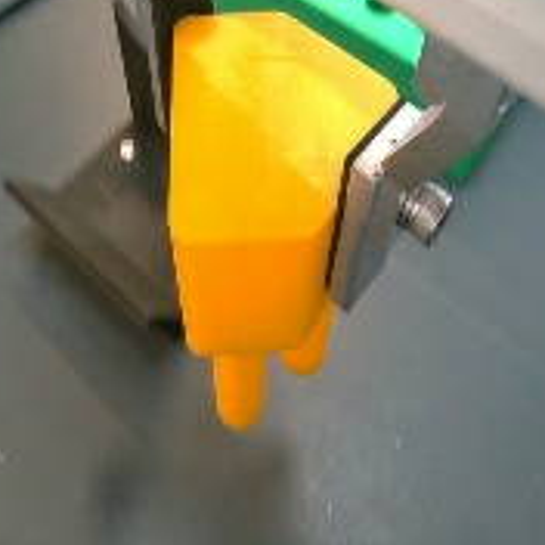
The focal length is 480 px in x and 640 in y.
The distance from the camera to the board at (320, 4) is 0.336 metres.
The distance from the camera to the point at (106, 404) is 0.251 metres.
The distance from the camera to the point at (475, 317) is 0.285 metres.
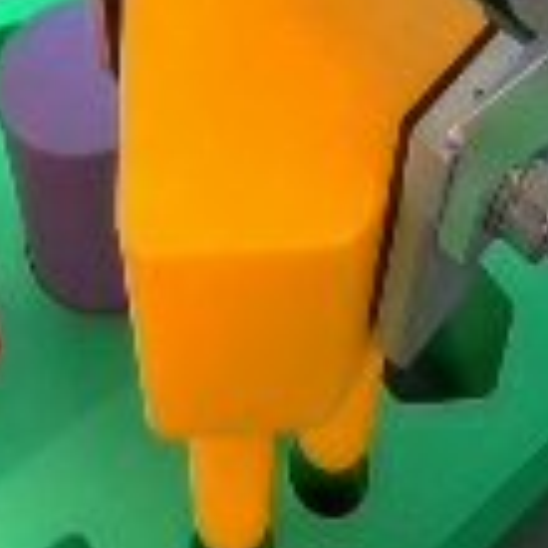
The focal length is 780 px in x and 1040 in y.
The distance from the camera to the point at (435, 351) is 0.284 metres.
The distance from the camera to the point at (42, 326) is 0.229 metres.
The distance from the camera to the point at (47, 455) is 0.209 metres.
